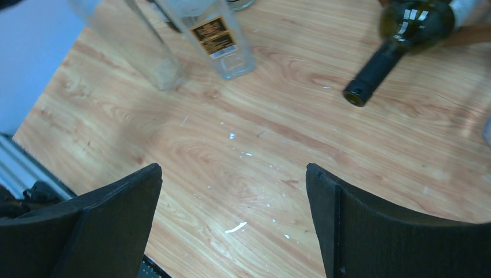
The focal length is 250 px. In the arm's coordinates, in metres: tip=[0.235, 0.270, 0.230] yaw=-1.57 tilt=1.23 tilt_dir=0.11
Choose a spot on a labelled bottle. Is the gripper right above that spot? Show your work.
Labelled bottle: at (418, 22)
Going straight down, the gripper lands at: (286, 201)
Offset right in the image ≈ 0.161 m
Offset up in the image ≈ 0.164 m
Image right, in the arm's axes = (cos(yaw), sin(yaw)) = (cos(-1.57), sin(-1.57)) = (0.001, -1.000)
Image up, in the arm's axes = (-sin(yaw), cos(yaw)) = (1.000, 0.001)
Move = offset right · image right + offset up · image up = 0.161 · (0.001, -1.000) + 0.164 · (1.000, 0.001) = (0.164, -0.161) m
Target = tip + move = (0.235, 0.270) + (0.164, -0.161) = (0.399, 0.109) m
Distance to move = √(0.164² + (-0.161)²) = 0.230 m
Lined up (within 0.02 m)? 0.230 ≥ 0.02, so no
